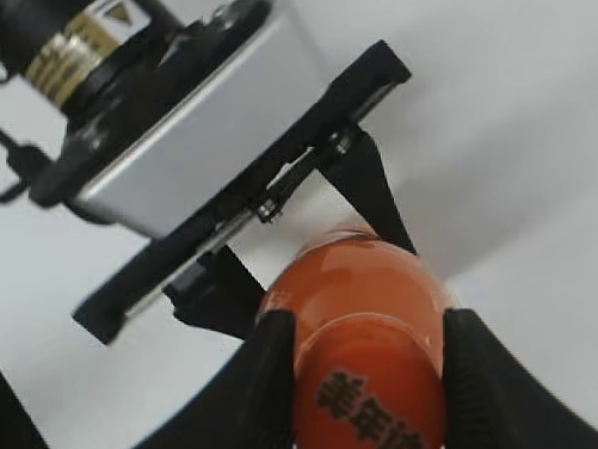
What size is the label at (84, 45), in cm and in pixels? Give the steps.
Physical size ≈ 4.4 cm
Edges: (37, 89), (133, 1)
Size in pixels = sqrt((133 - 37)^2 + (89 - 1)^2) = 130 px
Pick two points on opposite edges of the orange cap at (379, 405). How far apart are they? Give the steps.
Physical size ≈ 2.7 cm
Edges: (295, 405), (444, 405)
Size in pixels = 444 - 295 = 149 px
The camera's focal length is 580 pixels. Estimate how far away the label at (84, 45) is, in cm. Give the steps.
Depth = focal length * physical size / size in pixels = 580 * 4.4 / 130 = 19.6 cm
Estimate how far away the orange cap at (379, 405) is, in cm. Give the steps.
Depth = focal length * physical size / size in pixels = 580 * 2.7 / 149 = 10.5 cm
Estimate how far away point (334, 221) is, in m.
0.337
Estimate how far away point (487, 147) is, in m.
0.336
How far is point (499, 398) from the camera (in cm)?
8.4
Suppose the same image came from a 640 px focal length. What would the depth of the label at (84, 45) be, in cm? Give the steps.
Depth = focal length * physical size / size in pixels = 640 * 4.4 / 130 = 21.7 cm
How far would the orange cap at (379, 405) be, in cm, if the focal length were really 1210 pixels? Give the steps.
Depth = focal length * physical size / size in pixels = 1210 * 2.7 / 149 = 21.9 cm
